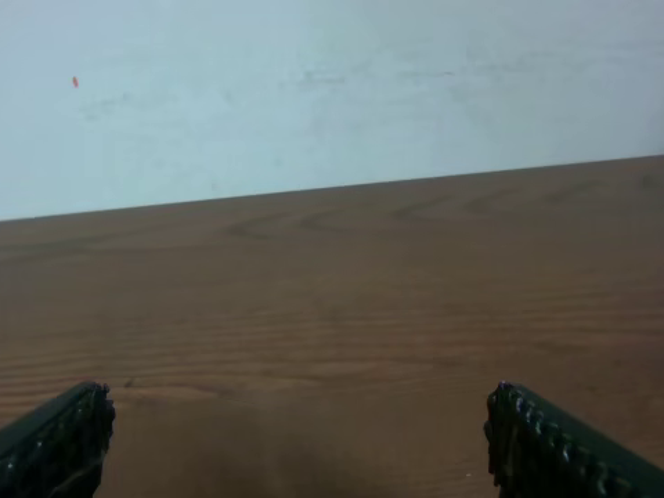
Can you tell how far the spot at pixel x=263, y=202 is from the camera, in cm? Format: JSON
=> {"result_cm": 59.3}
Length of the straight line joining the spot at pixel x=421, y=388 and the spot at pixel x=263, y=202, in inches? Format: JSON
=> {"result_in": 13.9}
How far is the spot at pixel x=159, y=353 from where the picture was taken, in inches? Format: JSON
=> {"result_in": 13.8}
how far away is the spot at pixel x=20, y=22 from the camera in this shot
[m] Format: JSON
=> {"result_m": 0.470}
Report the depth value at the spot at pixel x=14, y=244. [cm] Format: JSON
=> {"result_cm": 51.3}
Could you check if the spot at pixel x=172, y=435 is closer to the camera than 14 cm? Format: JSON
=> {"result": false}
